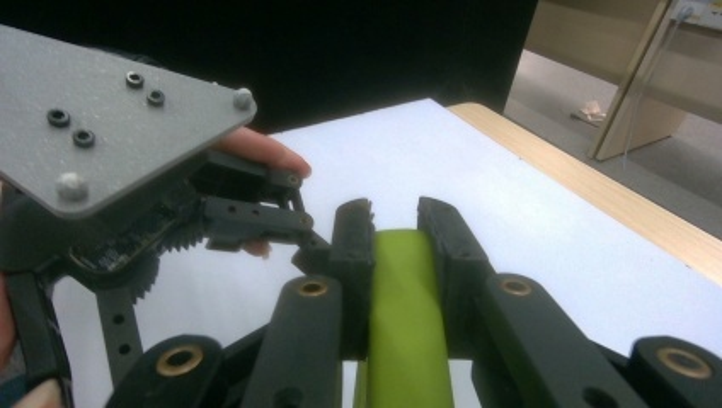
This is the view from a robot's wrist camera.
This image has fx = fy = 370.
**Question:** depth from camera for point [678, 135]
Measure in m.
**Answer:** 1.849

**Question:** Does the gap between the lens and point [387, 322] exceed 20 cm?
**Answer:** no

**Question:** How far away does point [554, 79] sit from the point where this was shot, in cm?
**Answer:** 240.6

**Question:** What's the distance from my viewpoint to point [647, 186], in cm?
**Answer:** 153.2

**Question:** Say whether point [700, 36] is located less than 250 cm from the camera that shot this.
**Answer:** yes

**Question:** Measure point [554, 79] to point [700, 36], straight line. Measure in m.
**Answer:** 1.232

